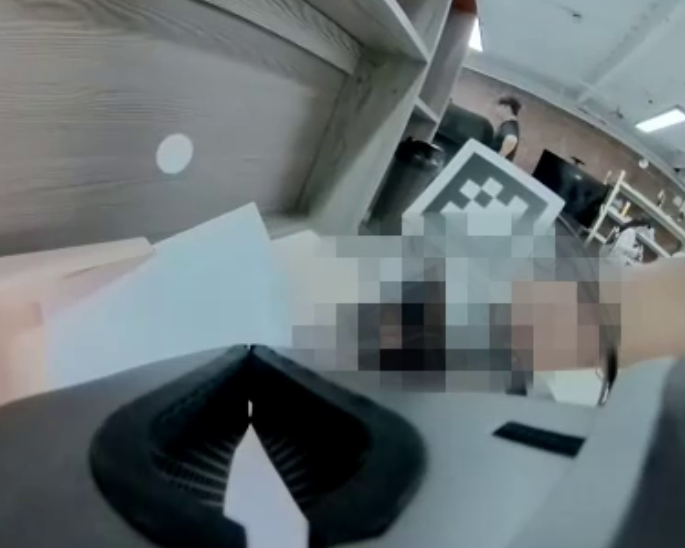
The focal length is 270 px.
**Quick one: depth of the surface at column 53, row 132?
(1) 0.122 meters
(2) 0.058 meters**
1

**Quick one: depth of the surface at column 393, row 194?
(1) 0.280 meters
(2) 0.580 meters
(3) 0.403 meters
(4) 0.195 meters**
2

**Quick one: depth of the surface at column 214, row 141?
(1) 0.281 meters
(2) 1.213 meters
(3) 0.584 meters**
1

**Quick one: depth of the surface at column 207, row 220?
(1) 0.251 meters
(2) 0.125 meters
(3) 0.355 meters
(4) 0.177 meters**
3

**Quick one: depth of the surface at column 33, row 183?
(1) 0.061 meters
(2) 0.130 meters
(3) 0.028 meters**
2

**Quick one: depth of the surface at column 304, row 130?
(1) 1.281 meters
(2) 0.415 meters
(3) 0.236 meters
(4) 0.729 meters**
2

